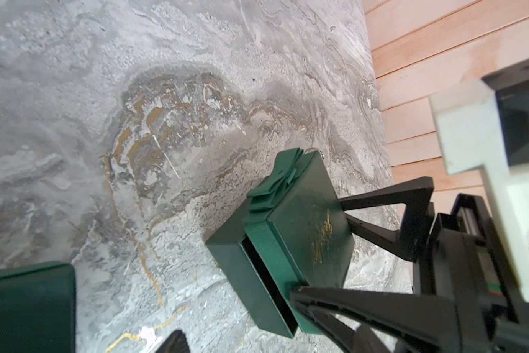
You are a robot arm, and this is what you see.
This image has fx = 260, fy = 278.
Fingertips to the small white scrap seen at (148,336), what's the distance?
Approximately 7.8 centimeters

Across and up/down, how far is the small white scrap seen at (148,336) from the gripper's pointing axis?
6.4 centimeters to the left / 3.6 centimeters down

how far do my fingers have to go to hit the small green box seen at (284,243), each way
0.7 centimeters to the right / 0.6 centimeters up / 4.5 centimeters forward

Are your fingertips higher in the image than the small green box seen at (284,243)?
No

